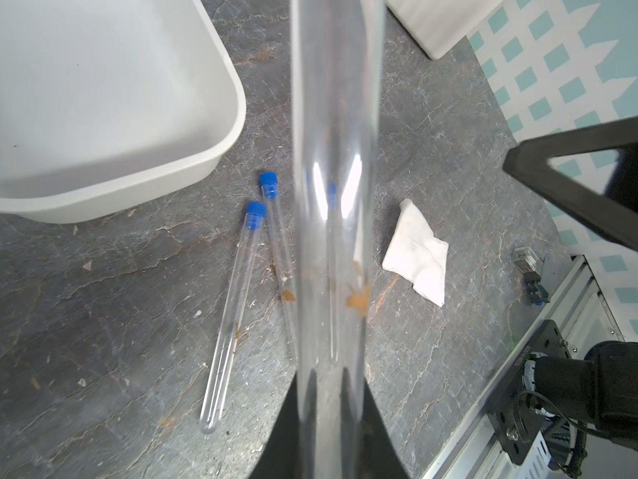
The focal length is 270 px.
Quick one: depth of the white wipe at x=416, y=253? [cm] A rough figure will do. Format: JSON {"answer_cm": 30}
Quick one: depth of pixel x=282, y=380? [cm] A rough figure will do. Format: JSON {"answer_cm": 22}
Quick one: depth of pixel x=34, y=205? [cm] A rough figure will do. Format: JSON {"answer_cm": 13}
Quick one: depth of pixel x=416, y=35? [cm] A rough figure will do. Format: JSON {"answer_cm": 41}
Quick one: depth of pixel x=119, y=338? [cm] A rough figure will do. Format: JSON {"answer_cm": 18}
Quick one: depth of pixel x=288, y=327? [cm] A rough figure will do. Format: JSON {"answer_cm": 23}
